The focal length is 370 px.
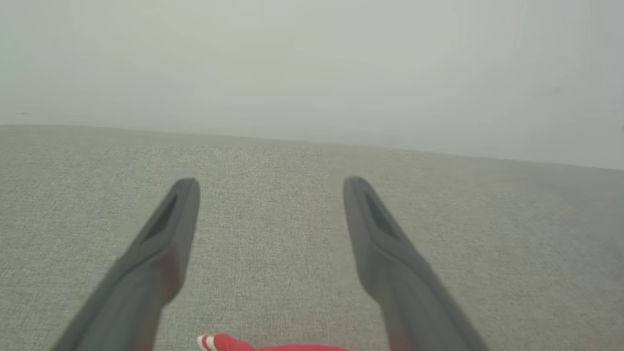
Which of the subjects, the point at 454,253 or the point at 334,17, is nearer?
the point at 454,253

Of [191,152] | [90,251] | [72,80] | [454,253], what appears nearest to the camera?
[90,251]

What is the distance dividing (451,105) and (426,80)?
73 mm

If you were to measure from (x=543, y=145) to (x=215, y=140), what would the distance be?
64.7 centimetres

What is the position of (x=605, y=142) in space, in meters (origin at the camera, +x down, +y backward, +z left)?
(-0.066, -0.762, -0.588)

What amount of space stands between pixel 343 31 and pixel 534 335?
1.539 ft

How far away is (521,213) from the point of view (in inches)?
15.56

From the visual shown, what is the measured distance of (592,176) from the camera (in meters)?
0.52

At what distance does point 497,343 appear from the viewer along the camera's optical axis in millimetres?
254

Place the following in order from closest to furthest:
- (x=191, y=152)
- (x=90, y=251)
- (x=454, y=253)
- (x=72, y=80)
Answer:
(x=90, y=251)
(x=454, y=253)
(x=191, y=152)
(x=72, y=80)

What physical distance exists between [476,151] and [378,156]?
35.0cm

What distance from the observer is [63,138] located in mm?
397

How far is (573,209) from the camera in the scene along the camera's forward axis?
0.42 meters

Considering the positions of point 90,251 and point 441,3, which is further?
point 441,3

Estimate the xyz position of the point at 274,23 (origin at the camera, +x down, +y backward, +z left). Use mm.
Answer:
(-234, -553, 59)

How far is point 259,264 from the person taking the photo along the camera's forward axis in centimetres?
27.5

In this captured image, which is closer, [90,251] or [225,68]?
[90,251]

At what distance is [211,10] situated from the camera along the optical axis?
529 millimetres

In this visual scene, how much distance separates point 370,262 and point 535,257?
0.32m

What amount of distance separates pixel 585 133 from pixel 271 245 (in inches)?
28.93

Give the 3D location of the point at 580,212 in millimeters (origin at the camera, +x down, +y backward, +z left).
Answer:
(41, -418, -294)

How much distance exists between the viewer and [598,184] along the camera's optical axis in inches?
19.57

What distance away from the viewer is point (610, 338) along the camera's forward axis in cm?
27.3
